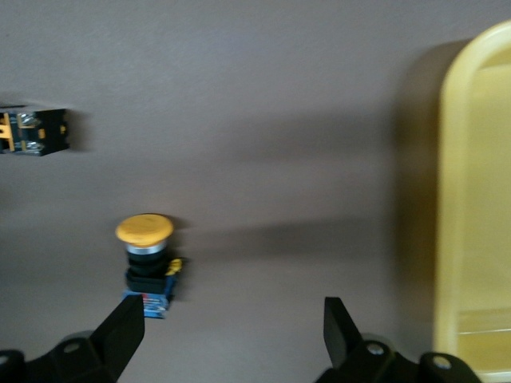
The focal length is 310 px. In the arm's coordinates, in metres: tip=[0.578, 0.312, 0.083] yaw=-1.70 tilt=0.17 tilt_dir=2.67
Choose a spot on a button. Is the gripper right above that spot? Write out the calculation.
Button: pixel (145, 259)
Where the gripper would land: (249, 236)
Offset right in the picture ≈ -0.073 m
Offset up in the picture ≈ -0.005 m
Picture right, in the arm's axes = (cos(yaw), sin(yaw)) = (cos(-1.70), sin(-1.70)) = (-0.129, -0.992)
Picture up, in the arm's axes = (-sin(yaw), cos(yaw)) = (0.992, -0.129)
Move = offset right · picture right + offset up · picture up = -0.073 · (-0.129, -0.992) + (-0.005) · (0.992, -0.129) = (0.004, 0.073) m
New position = tip + move = (0.578, 0.312) + (0.004, 0.073) = (0.582, 0.385) m
Length of the move = √(0.004² + 0.073²) = 0.073 m
Lined up (within 0.02 m)? 0.073 ≥ 0.02, so no
